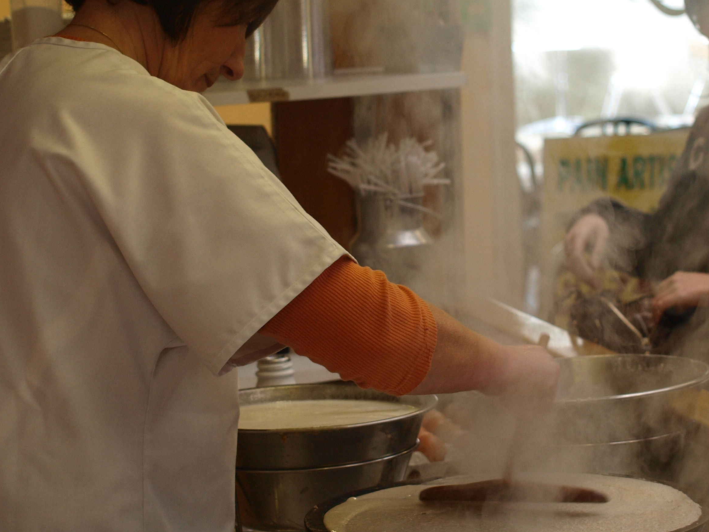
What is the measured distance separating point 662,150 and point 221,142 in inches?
139

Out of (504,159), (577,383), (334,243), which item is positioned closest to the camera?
(334,243)

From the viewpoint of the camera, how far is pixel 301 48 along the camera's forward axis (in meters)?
2.28

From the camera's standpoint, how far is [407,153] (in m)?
2.40

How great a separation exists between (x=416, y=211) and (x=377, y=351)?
1.56m

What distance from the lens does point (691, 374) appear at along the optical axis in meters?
1.32

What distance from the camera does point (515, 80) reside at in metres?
4.41

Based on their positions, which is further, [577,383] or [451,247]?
[451,247]

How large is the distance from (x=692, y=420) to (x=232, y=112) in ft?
7.44

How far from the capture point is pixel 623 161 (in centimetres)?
415

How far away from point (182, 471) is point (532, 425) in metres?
0.39

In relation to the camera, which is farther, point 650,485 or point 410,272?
point 410,272

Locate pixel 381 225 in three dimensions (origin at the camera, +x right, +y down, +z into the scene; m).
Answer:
(0.07, -0.10, 2.40)

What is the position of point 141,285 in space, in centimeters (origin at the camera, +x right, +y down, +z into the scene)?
(-19, 2, 89)

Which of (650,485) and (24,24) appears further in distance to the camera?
(24,24)

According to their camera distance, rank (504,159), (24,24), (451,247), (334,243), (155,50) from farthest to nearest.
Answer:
(504,159) → (451,247) → (24,24) → (155,50) → (334,243)

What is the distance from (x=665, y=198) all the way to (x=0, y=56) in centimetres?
180

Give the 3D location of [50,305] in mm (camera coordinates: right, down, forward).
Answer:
(-276, 35, 913)

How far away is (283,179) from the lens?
8.69 feet

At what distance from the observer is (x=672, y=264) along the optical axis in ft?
8.01

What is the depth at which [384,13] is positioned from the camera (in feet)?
8.58

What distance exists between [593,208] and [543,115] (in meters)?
3.49

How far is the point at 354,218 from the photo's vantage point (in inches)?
106
